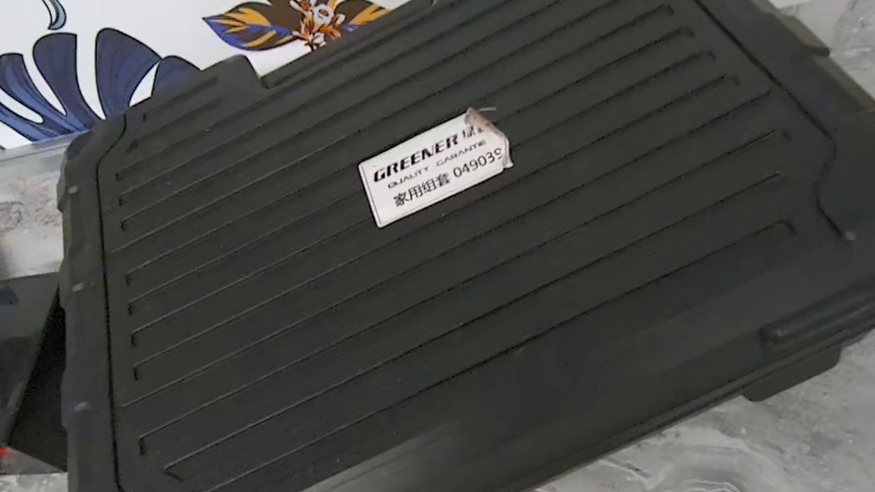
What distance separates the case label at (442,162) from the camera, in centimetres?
28.9 centimetres.
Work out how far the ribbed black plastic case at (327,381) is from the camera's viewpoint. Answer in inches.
10.0 inches.
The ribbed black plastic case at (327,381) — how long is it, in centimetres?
34.9 centimetres.
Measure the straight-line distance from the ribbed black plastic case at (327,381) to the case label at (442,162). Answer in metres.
0.106 metres.
